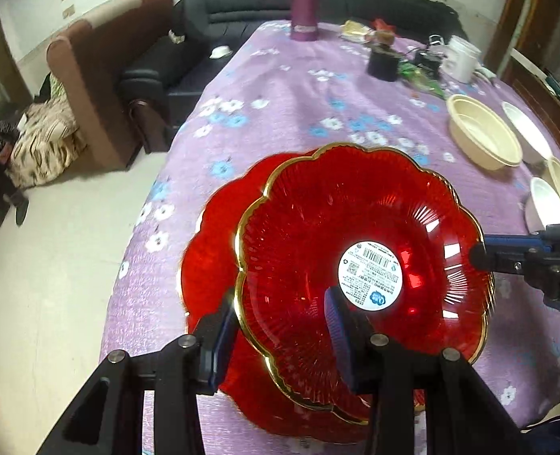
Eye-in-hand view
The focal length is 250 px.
Q: Determine the additional camera distance of the surface at 98,120 over the surface at 325,190. Report lengths in inches.
A: approx. 28.7 inches
Q: Determine the additional camera distance of the surface at 89,206 over the surface at 294,351. Report lengths in inches.
A: approx. 39.9 inches
Q: Determine the additional camera distance of the surface at 214,53 over the surface at 272,348. Report lengths in inches.
A: approx. 39.7 inches
Q: Determine the additional camera distance of the surface at 183,90 over the purple cloth near 286,91. Report lengths in inches.
A: approx. 25.7 inches
